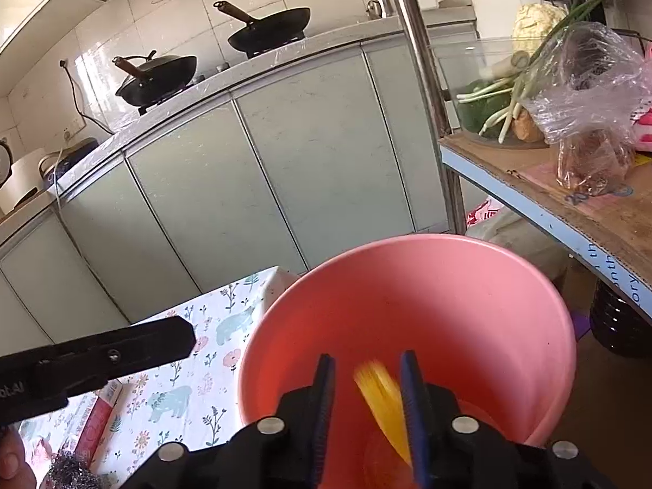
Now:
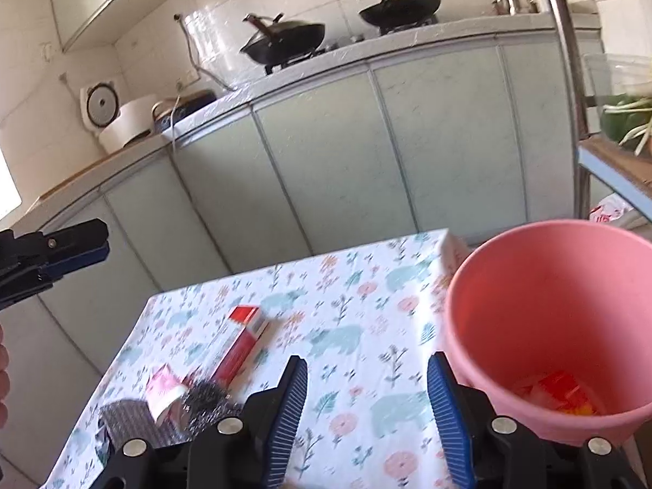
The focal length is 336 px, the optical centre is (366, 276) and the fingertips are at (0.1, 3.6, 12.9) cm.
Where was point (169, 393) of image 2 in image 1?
[42, 467]
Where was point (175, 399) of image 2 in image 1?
[45, 474]
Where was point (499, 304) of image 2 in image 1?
[332, 344]
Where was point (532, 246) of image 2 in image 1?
[361, 273]
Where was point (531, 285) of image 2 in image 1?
[369, 317]
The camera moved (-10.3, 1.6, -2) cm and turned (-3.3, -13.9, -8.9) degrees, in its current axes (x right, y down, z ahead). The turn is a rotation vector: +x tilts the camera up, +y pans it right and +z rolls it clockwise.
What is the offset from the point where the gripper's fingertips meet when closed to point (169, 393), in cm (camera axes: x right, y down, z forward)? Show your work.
In image 1: (42, 467)
Lens distortion: too large to triangulate
Depth by eye ≈ 26.5 cm
Right of the camera ≈ -18.7 cm
Down from the camera ≈ 11.0 cm
Offset = (right, down, depth) − fingertips = (-18.7, 11.0, 26.5) − (0.1, 3.6, 12.9) = (-18.8, 7.4, 13.6) cm
Would closing now pinch that exact spot? no
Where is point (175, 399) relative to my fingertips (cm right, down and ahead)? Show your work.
In image 1: (45, 474)
Lens distortion: too large to triangulate
Depth by eye ≈ 25.6 cm
Right of the camera ≈ -17.5 cm
Down from the camera ≈ 11.2 cm
Offset = (right, down, depth) − fingertips = (-17.5, 11.2, 25.6) − (0.1, 3.6, 12.9) = (-17.6, 7.6, 12.7) cm
Would closing now pinch that exact spot? no
